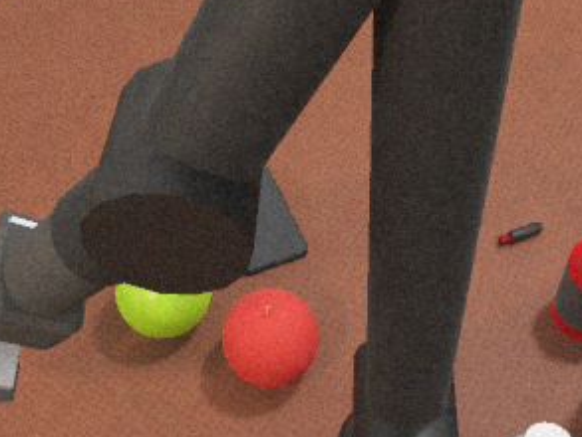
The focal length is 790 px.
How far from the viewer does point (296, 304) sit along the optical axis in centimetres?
64.4

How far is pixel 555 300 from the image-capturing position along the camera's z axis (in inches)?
27.29

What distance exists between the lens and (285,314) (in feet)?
2.07

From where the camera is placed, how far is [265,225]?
0.77 meters

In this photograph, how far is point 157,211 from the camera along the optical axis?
0.966ft

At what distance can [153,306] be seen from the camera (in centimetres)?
65.0

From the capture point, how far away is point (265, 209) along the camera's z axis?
0.78m
